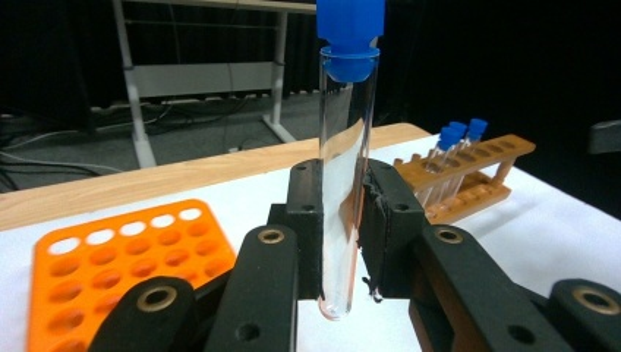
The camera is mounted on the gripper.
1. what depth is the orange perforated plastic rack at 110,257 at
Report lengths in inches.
approximately 9.1 inches
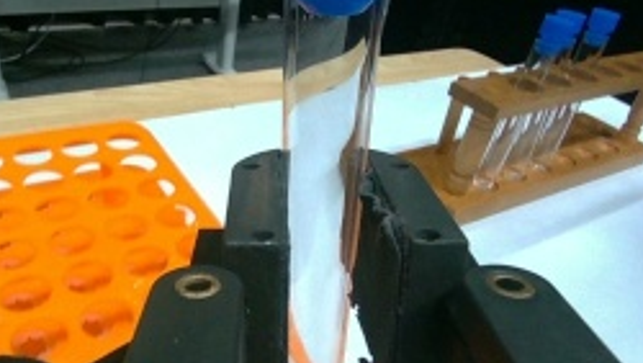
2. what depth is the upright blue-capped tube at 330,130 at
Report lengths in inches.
approximately 3.0 inches
